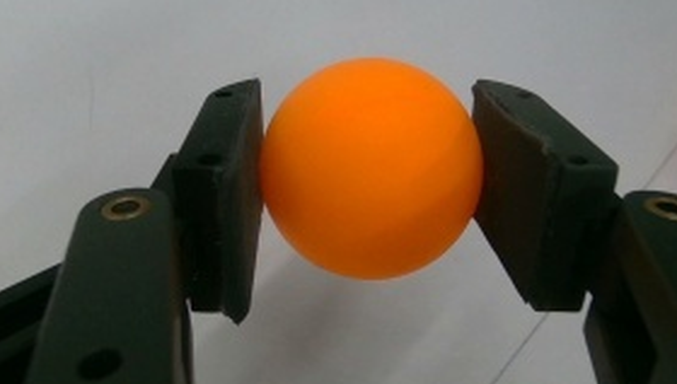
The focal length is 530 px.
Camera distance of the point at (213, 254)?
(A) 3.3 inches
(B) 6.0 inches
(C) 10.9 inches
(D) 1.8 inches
A

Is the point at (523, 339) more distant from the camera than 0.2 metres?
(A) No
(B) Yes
A

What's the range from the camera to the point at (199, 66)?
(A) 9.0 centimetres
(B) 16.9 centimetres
B

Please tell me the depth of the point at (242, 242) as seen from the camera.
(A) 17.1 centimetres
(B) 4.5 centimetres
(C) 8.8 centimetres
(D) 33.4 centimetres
C

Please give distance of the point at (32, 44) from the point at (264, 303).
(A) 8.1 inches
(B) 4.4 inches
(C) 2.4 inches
B

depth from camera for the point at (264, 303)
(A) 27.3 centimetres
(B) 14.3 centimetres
B

